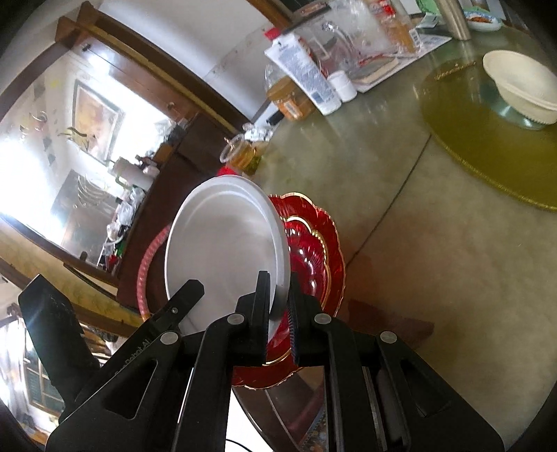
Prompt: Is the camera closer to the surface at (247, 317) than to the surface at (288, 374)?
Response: yes

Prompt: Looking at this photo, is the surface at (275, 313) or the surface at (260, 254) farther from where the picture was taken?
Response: the surface at (260, 254)

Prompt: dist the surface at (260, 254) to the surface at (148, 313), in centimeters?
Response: 94.0cm

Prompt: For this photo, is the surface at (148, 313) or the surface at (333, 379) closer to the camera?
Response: the surface at (333, 379)

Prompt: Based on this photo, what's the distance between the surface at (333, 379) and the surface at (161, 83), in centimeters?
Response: 164.0cm

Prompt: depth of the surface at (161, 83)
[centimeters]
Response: 106.0cm

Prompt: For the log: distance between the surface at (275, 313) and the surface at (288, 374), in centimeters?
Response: 6.5cm

